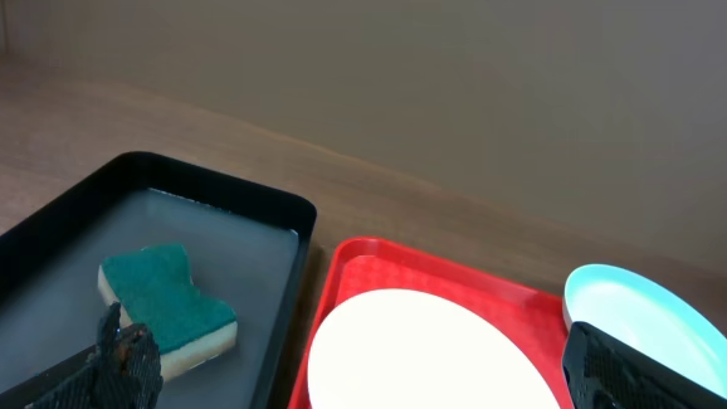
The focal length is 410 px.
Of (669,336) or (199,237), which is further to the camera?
(669,336)

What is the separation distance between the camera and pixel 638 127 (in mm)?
566

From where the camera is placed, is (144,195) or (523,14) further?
(523,14)

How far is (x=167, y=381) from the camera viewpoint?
0.243m

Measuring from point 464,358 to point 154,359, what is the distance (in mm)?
283

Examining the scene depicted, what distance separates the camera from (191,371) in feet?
0.830

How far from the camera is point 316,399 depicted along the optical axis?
0.252m

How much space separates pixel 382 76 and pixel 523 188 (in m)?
0.273

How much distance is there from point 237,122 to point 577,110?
0.483m

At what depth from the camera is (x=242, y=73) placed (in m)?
0.565

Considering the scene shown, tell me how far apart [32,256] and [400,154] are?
452 millimetres

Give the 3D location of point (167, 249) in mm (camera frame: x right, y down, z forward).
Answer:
(-142, 33, 295)

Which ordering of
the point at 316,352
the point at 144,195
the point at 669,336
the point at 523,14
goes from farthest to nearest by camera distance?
the point at 523,14
the point at 669,336
the point at 144,195
the point at 316,352

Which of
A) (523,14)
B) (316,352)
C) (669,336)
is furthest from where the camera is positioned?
(523,14)

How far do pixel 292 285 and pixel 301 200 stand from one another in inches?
3.27

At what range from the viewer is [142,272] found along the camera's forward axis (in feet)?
0.886

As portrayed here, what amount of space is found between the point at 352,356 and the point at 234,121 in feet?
1.384

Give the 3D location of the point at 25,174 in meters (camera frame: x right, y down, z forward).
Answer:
(-0.306, -0.027, 0.364)

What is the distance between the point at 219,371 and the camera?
0.259m

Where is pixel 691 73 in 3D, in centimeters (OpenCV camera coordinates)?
(42.8, -17.1, 52.7)

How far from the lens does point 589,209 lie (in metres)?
0.634

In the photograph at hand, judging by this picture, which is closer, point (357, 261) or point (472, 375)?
point (472, 375)

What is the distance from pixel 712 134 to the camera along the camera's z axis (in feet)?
1.851
